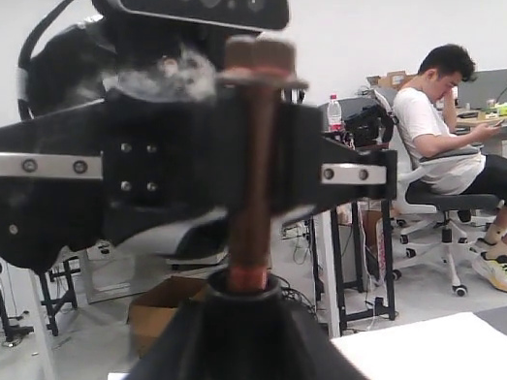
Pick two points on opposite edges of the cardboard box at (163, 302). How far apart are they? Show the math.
True size ≈ 42.8 cm
Edge pixels: (132, 333), (190, 278)
Size in the image = sqrt((190 - 132)^2 + (333 - 278)^2) = 80 px
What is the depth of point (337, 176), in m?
0.188
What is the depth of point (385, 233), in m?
2.438
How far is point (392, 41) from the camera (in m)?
3.547
